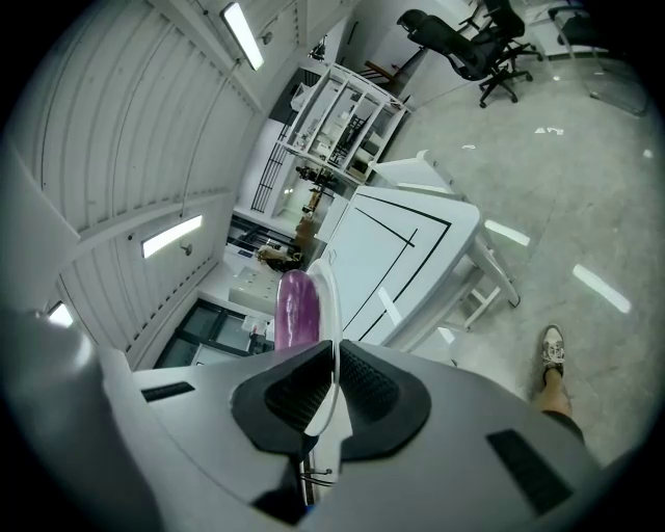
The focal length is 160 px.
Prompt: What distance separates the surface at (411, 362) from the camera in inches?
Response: 2.7

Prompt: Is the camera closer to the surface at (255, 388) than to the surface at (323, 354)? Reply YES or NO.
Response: YES

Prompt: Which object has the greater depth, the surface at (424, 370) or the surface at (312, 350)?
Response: surface at (312, 350)

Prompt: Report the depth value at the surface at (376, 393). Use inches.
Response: 2.5

